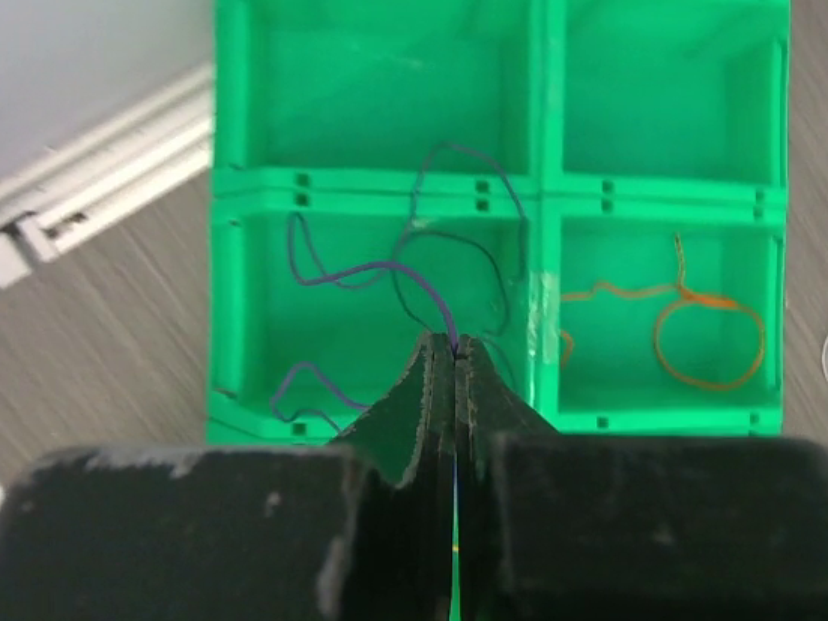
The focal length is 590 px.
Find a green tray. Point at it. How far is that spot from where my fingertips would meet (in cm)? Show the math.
Where the fingertips would meet: pixel (452, 352), depth: about 14.9 cm
Green tray: pixel (540, 187), depth: about 29.7 cm
Ahead = object depth - fingertip depth = 29.7 - 14.9 = 14.8 cm
Right of the fingertips: about 4.1 cm
Down from the fingertips: about -6.5 cm
Total distance = sqrt(ahead^2 + right^2 + down^2) = sqrt(14.8^2 + 4.1^2 + (-6.5)^2) = 16.7 cm
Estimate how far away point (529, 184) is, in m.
0.300
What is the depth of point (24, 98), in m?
0.318
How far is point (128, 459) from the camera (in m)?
0.034
